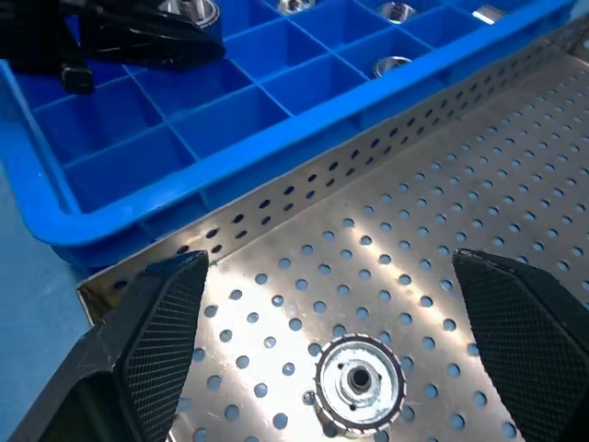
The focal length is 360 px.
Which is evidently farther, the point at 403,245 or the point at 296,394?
the point at 403,245

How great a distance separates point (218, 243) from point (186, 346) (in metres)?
0.12

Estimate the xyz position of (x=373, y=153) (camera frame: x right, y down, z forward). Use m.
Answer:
(0.055, -0.043, 0.237)

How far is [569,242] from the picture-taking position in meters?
0.23

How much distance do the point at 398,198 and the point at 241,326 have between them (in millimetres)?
130

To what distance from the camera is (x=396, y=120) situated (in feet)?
0.73

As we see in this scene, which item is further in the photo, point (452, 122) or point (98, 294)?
point (452, 122)

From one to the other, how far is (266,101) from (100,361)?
195mm

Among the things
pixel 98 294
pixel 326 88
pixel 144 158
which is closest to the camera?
pixel 98 294

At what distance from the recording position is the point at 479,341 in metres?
0.09

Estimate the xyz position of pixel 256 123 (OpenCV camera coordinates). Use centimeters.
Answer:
(-2.2, -6.5, 24.7)

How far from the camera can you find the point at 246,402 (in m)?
0.17

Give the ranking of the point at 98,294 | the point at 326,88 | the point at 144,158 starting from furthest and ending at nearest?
the point at 326,88, the point at 144,158, the point at 98,294

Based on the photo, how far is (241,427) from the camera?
0.17 m

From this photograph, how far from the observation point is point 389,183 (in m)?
0.25

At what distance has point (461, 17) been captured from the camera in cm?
29.3

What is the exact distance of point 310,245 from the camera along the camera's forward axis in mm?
221

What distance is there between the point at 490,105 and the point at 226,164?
0.779ft

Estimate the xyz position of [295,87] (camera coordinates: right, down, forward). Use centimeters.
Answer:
(0.5, -9.1, 25.0)

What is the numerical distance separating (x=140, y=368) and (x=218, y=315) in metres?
0.14

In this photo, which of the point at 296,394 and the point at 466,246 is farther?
the point at 466,246

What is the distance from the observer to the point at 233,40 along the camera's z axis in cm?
25.2
